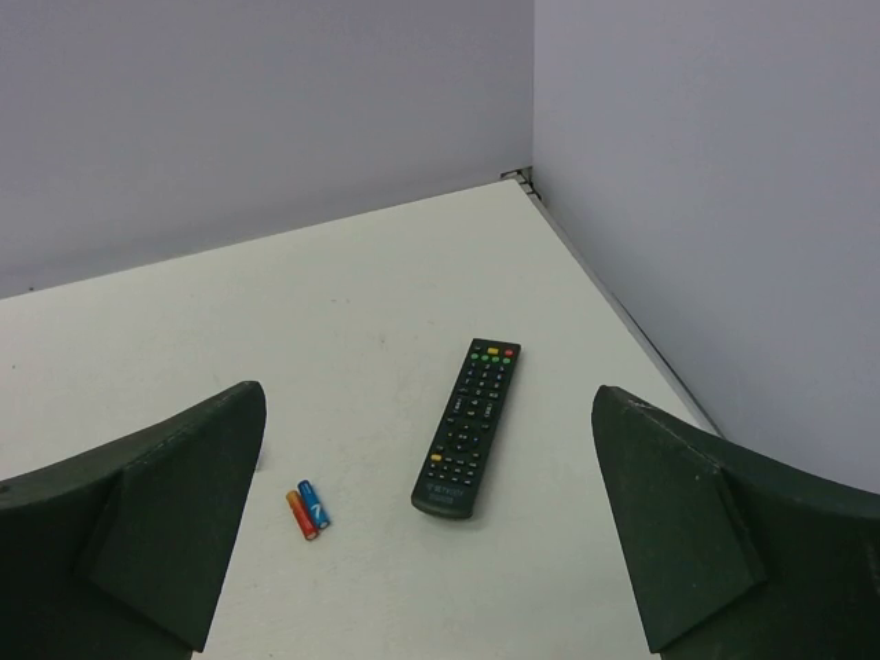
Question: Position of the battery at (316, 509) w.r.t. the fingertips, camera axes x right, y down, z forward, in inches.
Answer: -3.5, 4.7, 10.3

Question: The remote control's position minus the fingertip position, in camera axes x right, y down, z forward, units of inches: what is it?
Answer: 0.4, 3.8, 9.8

